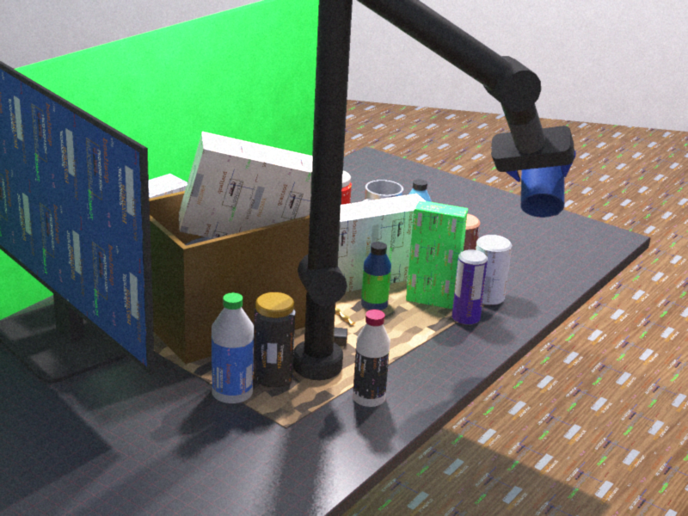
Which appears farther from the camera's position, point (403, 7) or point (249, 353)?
point (249, 353)

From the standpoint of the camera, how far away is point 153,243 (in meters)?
1.873

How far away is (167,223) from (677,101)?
3.342m

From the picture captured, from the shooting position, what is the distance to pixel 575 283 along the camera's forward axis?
2.213m

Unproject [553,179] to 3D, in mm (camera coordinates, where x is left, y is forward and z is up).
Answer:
(-344, 1816, 129)

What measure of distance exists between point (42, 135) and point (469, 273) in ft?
2.536

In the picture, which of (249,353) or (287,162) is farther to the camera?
(287,162)

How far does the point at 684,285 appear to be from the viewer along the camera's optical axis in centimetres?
354.6

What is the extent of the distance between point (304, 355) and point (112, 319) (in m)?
0.330

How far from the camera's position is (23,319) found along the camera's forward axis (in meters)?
1.963

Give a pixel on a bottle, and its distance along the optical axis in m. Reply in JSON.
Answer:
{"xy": [232, 353], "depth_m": 1.741}

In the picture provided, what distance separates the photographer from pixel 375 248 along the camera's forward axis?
6.644 feet

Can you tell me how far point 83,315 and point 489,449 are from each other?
4.166 ft

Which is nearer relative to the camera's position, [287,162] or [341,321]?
[287,162]

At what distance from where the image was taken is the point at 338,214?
174.1 cm

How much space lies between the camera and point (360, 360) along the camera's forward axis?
5.803 feet

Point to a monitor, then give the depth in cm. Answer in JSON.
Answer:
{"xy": [74, 233], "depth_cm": 175.2}

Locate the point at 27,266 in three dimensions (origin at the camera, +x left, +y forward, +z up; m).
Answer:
(0.553, 1.935, -0.014)

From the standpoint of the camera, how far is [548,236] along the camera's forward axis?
2.398 metres
